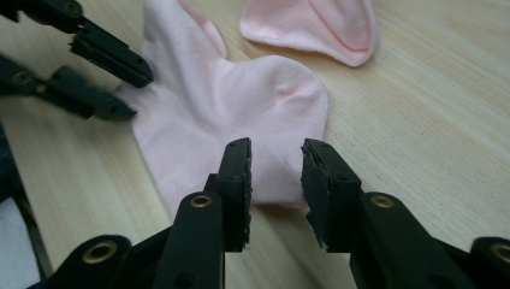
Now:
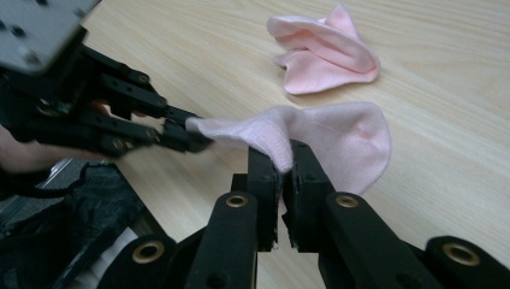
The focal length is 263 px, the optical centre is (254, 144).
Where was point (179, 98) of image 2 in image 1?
[115, 23]
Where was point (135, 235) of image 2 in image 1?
[17, 212]
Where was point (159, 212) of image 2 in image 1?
[38, 188]
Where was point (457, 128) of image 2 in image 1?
out of view
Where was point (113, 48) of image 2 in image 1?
out of view
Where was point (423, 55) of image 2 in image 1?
[488, 16]
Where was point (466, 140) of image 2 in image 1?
out of view
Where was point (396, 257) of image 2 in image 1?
on the gripper
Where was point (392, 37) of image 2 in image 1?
out of view
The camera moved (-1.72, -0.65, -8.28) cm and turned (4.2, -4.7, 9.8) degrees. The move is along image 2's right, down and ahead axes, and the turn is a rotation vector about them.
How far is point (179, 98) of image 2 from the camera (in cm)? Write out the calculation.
Same point in image 1: (115, 23)
Lens distortion: small
With the camera's turn undone = (115, 23) rotated by (-4.2, 4.7, -9.8) degrees = (129, 72)
Disparity in x = 129 - 179 = -50 px
Pixels from centre = 129 - 254 = -125 px
Depth = (focal length * move right - pixels from centre * move ahead) / disparity = (263 * (-1.72) - (-125) * (-8.28)) / (-50) = (-452.36 - 1035) / (-50) = -1487.36 / (-50) = 29.7 cm
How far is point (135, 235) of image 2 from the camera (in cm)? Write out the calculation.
Same point in image 1: (17, 212)
Lens distortion: small
With the camera's turn undone = (17, 212) rotated by (-4.2, 4.7, -9.8) degrees = (63, 264)
Disparity in x = 63 - 135 = -72 px
Pixels from centre = 63 - 254 = -191 px
Depth = (focal length * move right - pixels from centre * move ahead) / disparity = (263 * (-1.72) - (-191) * (-8.28)) / (-72) = (-452.36 - 1581.48) / (-72) = -2033.84 / (-72) = 28.2 cm
